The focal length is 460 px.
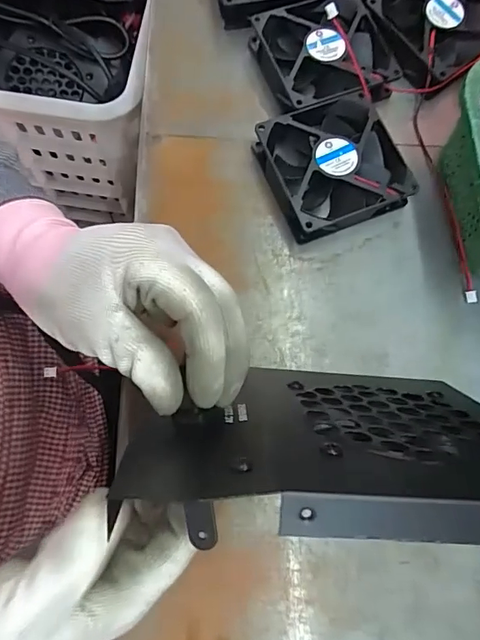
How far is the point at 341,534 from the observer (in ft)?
0.528

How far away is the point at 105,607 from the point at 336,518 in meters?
0.114

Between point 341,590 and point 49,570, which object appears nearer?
point 49,570

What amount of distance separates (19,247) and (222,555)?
0.713 ft

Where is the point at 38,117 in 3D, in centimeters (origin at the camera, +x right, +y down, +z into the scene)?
(-20.7, -20.8, 45.1)

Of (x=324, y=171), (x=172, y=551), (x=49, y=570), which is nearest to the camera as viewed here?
(x=49, y=570)

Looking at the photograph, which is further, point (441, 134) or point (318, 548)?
point (441, 134)

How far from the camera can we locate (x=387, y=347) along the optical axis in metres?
0.329

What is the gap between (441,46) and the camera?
368 mm

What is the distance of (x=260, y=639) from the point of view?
28.3cm

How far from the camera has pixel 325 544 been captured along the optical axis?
29.7 centimetres

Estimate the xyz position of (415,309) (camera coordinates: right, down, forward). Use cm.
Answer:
(12.6, -0.9, 33.9)

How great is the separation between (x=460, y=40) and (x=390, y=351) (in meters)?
0.262

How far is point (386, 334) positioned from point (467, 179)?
12.0cm

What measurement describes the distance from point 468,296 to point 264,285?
0.480ft

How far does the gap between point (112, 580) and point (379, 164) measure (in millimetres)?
309

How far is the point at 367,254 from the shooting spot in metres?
0.347

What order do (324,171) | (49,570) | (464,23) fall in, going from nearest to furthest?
(49,570), (324,171), (464,23)

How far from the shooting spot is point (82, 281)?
0.212m

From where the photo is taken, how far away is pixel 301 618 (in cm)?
28.6

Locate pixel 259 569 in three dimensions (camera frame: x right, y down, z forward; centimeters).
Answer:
(1.1, 15.0, 29.1)

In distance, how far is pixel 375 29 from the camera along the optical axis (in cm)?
36.6
